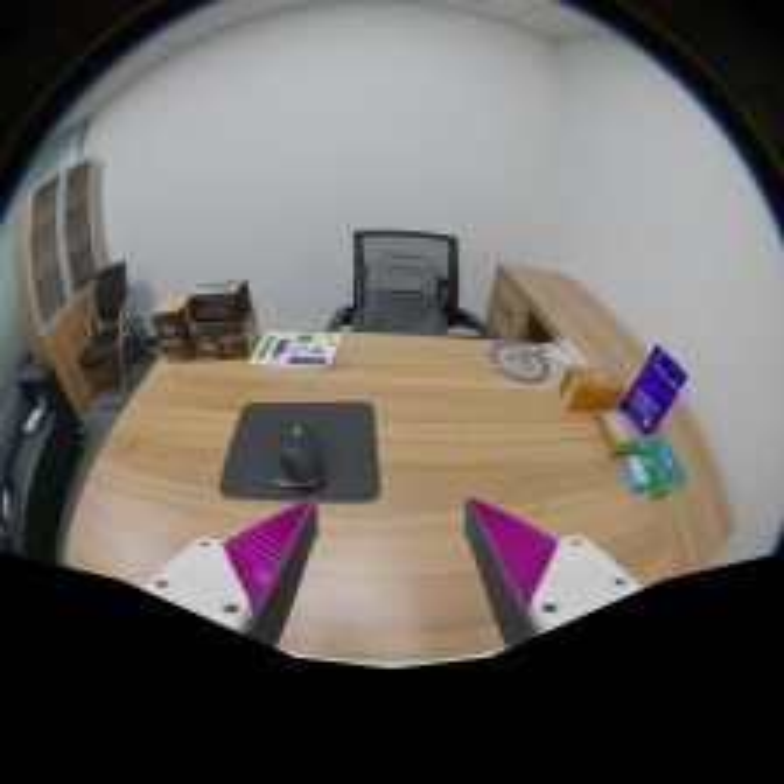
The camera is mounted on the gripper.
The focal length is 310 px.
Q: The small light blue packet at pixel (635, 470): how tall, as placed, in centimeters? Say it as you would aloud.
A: two centimetres
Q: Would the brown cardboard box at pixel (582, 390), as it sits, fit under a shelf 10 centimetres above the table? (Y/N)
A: Y
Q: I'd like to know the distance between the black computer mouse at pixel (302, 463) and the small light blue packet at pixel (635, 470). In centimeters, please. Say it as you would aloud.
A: sixty-two centimetres
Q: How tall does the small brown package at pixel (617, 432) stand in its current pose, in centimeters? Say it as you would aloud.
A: four centimetres
